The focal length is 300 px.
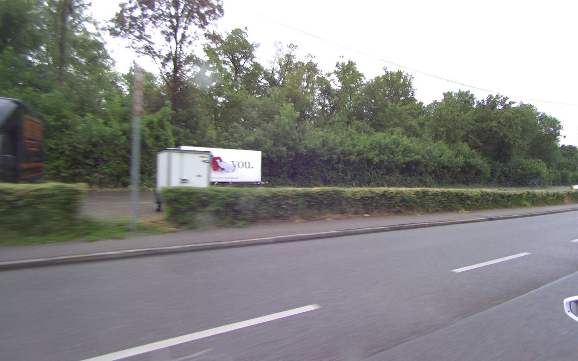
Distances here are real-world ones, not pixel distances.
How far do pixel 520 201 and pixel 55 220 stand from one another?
72.9ft

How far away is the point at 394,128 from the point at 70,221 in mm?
42253

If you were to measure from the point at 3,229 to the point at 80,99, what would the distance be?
1552 centimetres

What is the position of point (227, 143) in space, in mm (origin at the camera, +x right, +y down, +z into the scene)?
(-5655, -3321, 26344)

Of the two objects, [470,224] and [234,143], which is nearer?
[470,224]

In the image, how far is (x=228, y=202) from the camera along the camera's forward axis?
8084 mm

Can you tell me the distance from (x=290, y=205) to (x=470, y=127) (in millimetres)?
59774

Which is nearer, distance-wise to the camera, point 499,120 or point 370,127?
point 370,127

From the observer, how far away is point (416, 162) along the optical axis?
1519 inches

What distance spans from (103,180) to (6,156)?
1108 cm

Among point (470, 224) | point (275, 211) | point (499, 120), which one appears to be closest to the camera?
point (275, 211)

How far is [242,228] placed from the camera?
7467mm

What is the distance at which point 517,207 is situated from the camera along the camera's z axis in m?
16.1

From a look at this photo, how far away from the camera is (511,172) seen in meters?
63.8

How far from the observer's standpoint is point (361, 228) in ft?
27.6

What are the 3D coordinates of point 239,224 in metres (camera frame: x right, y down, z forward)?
(-1.36, 1.04, 7.75)

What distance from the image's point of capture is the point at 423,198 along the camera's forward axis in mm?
12531

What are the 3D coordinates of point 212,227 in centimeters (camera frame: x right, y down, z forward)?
(-198, 108, 743)

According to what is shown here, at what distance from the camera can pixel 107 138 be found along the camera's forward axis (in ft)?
55.0

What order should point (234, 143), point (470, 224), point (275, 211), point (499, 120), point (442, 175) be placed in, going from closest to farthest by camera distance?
point (275, 211), point (470, 224), point (234, 143), point (442, 175), point (499, 120)

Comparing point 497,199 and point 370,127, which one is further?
point 370,127

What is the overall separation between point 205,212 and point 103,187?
12.5 m

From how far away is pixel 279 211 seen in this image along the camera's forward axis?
29.1ft
